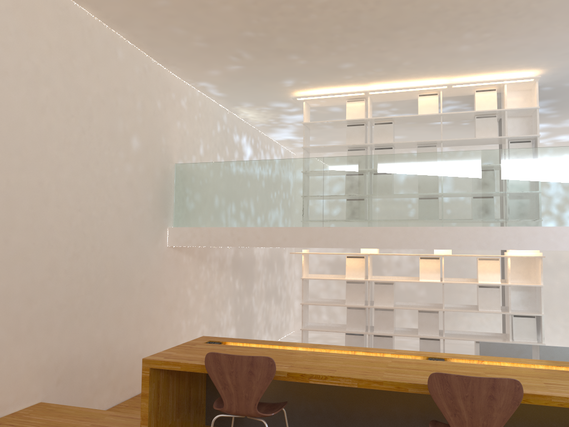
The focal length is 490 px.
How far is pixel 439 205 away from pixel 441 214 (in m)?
0.09

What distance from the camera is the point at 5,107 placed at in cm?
362

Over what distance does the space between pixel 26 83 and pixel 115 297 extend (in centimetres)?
211

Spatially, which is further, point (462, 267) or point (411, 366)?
point (462, 267)

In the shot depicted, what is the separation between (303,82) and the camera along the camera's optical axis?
6.15 meters

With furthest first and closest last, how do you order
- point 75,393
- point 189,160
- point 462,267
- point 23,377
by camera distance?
point 462,267, point 189,160, point 75,393, point 23,377

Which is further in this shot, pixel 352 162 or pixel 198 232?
pixel 198 232

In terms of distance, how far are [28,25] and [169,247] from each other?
9.15ft

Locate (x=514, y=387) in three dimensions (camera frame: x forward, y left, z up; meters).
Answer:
(2.09, -0.98, -0.74)

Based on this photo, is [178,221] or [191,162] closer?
[178,221]

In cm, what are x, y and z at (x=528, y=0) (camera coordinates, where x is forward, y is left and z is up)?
(417, -206, 180)

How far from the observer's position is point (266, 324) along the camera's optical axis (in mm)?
9049

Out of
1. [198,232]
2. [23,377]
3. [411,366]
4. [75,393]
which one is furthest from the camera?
[198,232]

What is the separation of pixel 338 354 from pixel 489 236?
2.50 metres

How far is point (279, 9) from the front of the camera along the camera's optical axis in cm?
445

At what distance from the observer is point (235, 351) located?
300 centimetres

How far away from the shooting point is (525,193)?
15.6ft

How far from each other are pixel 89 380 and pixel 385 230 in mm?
3142

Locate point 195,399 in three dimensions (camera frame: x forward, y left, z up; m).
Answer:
(3.29, 0.60, -1.24)

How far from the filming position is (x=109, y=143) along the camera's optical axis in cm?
475

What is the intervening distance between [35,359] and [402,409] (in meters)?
2.80

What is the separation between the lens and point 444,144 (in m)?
6.26

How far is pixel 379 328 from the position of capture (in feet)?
20.3
